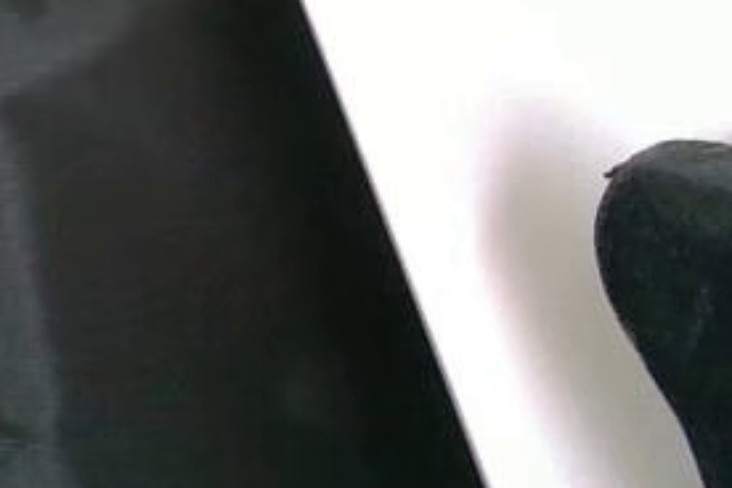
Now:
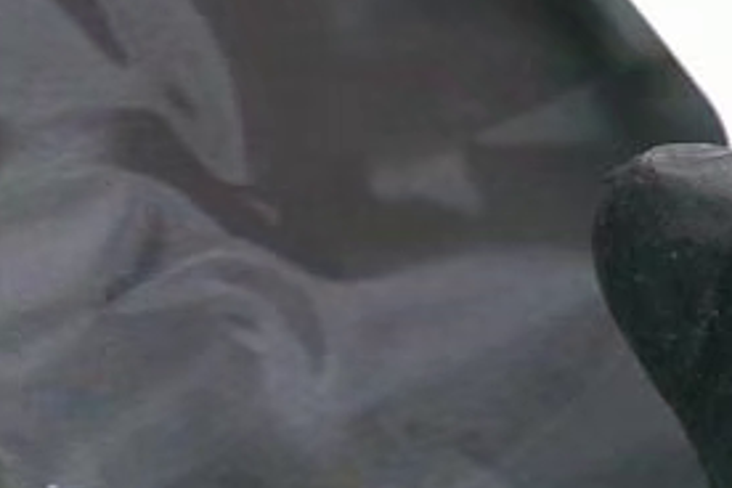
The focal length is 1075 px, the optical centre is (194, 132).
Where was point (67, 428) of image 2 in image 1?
out of view
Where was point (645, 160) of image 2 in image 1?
on the gripper
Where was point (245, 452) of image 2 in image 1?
out of view
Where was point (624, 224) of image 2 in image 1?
on the gripper
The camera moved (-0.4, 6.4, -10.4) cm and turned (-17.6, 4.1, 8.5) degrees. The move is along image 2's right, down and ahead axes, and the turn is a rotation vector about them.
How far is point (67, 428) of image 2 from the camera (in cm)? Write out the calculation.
Match in image 1: out of view, so can't triangulate
Depth ≈ 18.8 cm
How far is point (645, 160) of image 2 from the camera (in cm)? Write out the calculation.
Match in image 1: it moves with the camera, so can't triangulate
Depth ≈ 9.3 cm
